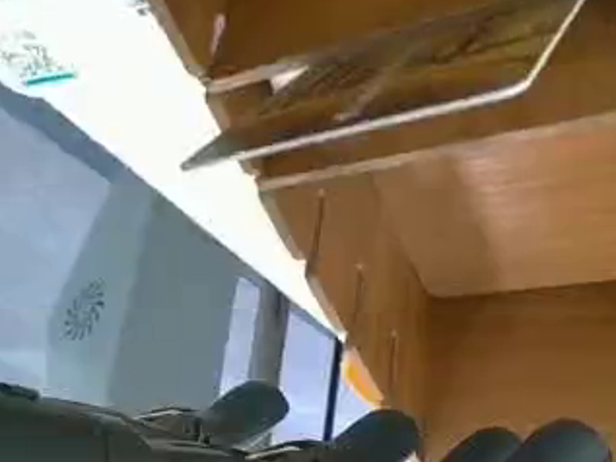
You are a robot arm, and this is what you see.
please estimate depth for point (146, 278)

120.8 centimeters

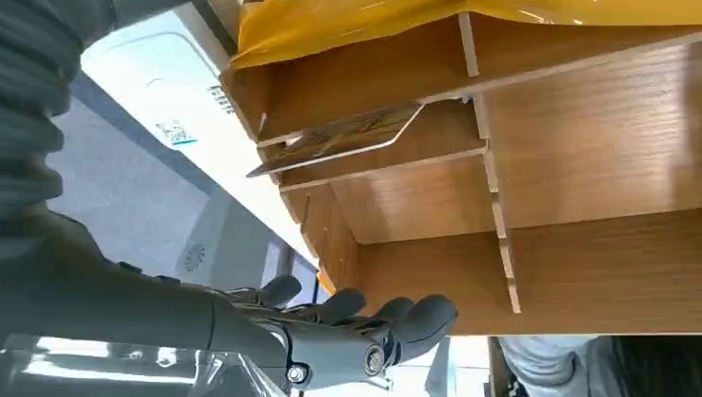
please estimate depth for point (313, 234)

22.7 centimeters

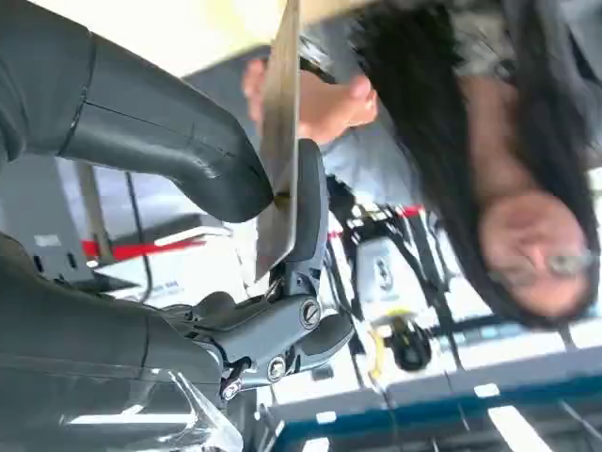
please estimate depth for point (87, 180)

130.1 centimeters

